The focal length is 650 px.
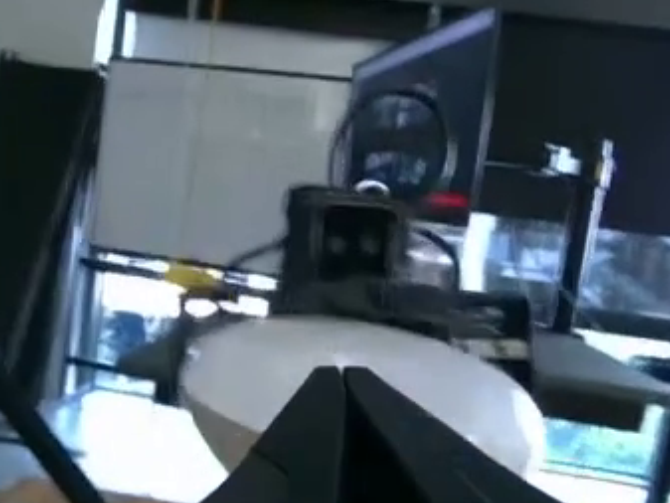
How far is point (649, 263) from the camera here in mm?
3203

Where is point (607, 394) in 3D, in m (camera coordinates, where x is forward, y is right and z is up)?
(0.854, 0.351, -0.187)

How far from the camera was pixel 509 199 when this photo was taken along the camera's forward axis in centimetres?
315.9

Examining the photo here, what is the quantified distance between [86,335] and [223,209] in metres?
0.978

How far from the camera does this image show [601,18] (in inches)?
123.20

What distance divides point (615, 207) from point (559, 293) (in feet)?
6.867

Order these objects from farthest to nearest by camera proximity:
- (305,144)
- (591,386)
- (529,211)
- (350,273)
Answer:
(529,211) → (305,144) → (591,386) → (350,273)

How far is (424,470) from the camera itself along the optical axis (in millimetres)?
68

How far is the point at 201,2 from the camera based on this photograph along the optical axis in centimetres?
305.0

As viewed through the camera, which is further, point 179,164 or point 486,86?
point 179,164

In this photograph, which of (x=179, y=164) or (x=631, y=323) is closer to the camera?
(x=179, y=164)

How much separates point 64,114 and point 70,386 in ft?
4.248

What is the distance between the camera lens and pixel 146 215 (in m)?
2.827

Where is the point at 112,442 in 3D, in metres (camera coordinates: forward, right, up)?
(2.720, -0.981, -0.840)

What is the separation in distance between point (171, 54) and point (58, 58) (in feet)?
1.807

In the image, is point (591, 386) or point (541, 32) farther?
point (541, 32)

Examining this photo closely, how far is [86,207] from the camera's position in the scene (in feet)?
9.431

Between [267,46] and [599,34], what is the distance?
5.150ft

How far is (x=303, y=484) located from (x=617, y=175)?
3.426 metres

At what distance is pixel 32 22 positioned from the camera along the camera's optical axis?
118.42 inches

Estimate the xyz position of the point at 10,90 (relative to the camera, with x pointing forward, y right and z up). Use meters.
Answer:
(2.892, -1.500, 0.745)

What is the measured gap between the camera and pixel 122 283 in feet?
9.919

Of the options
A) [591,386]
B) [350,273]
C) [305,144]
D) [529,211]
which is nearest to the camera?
[350,273]
